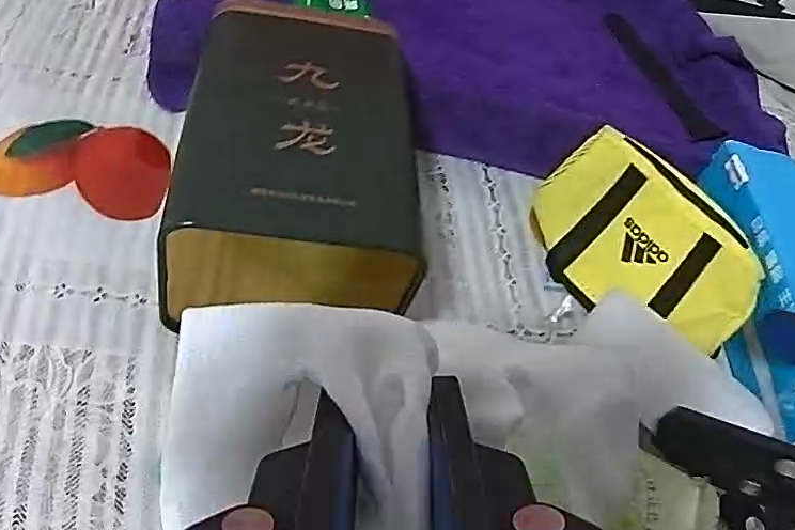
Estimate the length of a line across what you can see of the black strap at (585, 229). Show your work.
Actual span ≈ 6.0 cm
Endpoints: (549, 272), (638, 169)
Span in the image = sqrt((638 - 549)^2 + (272 - 169)^2) = 136 px
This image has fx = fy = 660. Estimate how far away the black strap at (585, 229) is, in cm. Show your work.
Distance from the camera = focal length * actual span / span in the image = 660 * 6.0 / 136 = 29.1 cm
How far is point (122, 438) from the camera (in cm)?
18.8
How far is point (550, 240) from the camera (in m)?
0.281
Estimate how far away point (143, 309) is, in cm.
21.9
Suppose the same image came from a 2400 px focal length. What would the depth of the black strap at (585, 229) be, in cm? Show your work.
Distance from the camera = focal length * actual span / span in the image = 2400 * 6.0 / 136 = 105.9 cm
